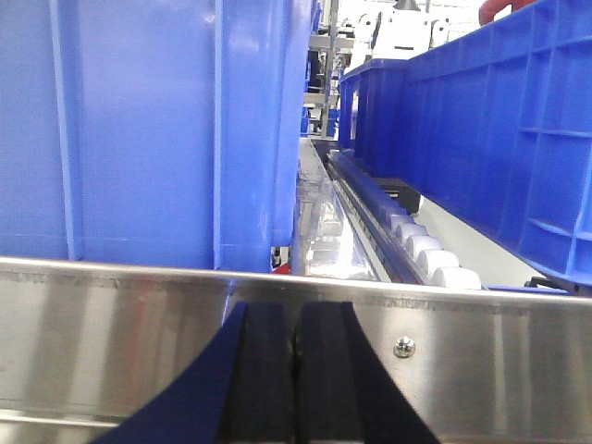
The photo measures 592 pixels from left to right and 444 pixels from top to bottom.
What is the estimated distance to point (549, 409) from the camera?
0.721 feet

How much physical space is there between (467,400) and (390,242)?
196mm

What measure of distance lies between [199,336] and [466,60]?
0.877 ft

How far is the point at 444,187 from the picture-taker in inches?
17.82

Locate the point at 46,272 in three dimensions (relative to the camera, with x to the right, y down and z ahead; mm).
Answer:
(-113, 34, 214)

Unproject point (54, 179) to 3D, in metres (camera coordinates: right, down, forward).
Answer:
(-0.112, -0.010, 0.220)

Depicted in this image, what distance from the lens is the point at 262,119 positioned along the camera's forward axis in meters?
0.22

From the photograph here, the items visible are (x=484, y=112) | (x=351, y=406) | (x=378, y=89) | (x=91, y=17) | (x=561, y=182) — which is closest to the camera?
(x=351, y=406)

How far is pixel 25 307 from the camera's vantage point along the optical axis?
0.708 ft

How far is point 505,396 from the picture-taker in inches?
8.51

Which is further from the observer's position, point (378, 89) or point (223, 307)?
point (378, 89)

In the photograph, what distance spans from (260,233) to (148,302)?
0.208 feet

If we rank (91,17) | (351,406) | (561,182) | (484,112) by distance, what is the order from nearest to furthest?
(351,406)
(91,17)
(561,182)
(484,112)

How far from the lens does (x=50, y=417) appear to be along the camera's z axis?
222 mm

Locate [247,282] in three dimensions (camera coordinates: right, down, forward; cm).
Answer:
(-1.8, 3.8, 21.0)

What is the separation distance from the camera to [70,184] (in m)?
0.22

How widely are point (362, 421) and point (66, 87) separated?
19.6 centimetres

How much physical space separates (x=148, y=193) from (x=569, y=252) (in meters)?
0.22

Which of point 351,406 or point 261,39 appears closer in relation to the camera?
point 351,406

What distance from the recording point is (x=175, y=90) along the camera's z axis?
20.9cm

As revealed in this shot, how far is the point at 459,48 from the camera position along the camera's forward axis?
1.150 feet

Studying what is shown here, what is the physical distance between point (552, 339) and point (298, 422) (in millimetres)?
202

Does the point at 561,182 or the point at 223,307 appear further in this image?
the point at 561,182
